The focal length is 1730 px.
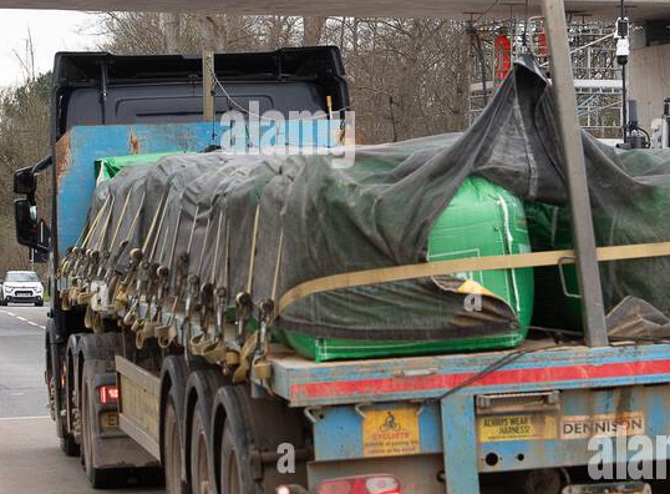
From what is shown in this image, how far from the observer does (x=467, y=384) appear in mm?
7493

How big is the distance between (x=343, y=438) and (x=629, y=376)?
130 cm

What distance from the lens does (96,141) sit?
1567 centimetres

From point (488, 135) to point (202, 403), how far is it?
2.30 metres

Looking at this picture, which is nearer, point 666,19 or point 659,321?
point 659,321

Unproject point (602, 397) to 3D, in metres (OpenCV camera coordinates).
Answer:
(1.18, 0.66, 7.70)

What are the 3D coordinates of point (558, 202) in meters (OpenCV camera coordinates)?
(1.04, -0.21, 8.13)

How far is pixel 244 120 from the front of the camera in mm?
16298

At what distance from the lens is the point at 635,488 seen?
7700 mm

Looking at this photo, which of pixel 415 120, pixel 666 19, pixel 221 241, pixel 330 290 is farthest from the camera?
pixel 415 120

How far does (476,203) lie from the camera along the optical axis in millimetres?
7870

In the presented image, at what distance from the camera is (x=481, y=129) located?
26.5 feet

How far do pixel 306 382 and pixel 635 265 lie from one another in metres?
1.80

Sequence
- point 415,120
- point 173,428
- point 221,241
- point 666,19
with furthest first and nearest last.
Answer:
point 415,120
point 666,19
point 173,428
point 221,241

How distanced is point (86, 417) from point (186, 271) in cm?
486

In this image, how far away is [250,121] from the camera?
16.3 metres

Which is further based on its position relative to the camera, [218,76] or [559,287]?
[218,76]

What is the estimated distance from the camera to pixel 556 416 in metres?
7.62

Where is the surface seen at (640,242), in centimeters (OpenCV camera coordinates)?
(142, -2, 808)

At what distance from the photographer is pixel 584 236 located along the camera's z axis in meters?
7.81

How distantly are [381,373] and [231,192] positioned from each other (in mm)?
1875

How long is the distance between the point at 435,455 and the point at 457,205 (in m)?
1.14

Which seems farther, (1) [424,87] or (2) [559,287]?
(1) [424,87]
